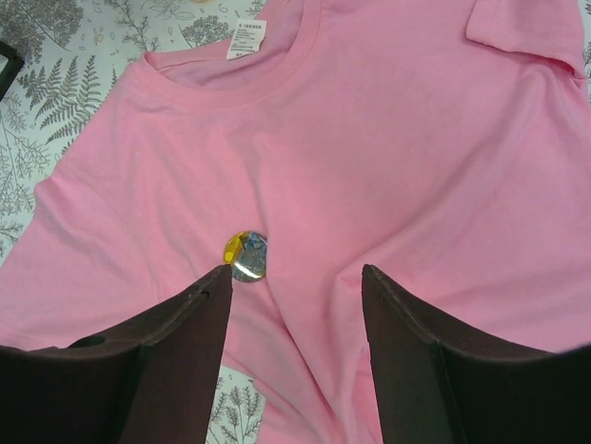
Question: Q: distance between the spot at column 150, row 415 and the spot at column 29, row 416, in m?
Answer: 0.030 m

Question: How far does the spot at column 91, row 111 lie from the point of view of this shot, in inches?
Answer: 14.6 in

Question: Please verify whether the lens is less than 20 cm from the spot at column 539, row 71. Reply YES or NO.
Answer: NO

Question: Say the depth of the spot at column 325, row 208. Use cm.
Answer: 31.9 cm

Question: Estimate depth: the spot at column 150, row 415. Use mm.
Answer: 70 mm

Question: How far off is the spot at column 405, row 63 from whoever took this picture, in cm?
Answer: 32.4 cm

